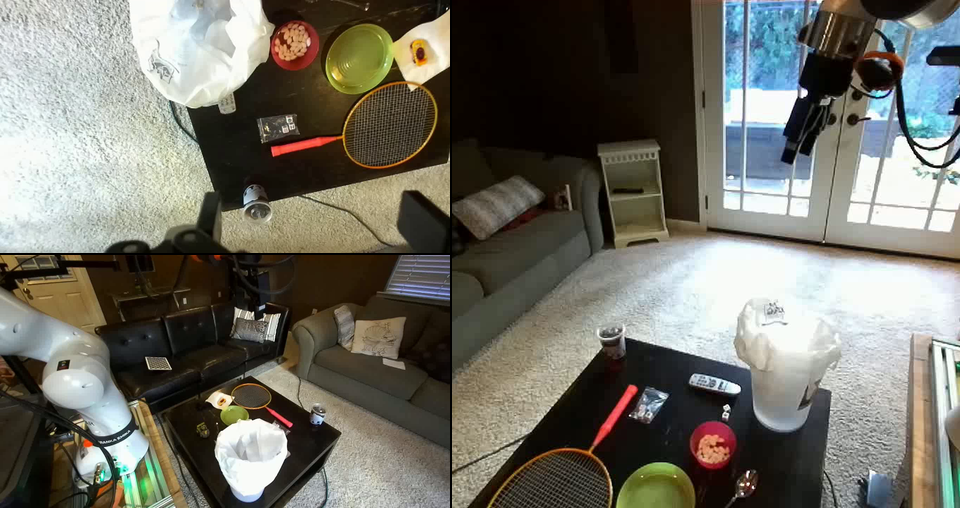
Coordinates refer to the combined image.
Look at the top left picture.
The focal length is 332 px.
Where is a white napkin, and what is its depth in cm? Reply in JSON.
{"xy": [445, 38], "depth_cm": 89.0}
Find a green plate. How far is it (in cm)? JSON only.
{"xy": [359, 59], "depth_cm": 90.5}
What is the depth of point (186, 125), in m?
1.375
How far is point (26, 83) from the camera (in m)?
1.215
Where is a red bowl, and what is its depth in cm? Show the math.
Location: (294, 45)
Edge pixels: (294, 20), (294, 70)
Size in the image = 70 - 20 = 50 px
Real size ≈ 12.4 cm
Depth = focal length · real size / size in the image = 332 · 12.4 / 50 = 82.3 cm
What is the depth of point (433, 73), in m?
0.945
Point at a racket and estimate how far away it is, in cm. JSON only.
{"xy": [389, 124], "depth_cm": 102.8}
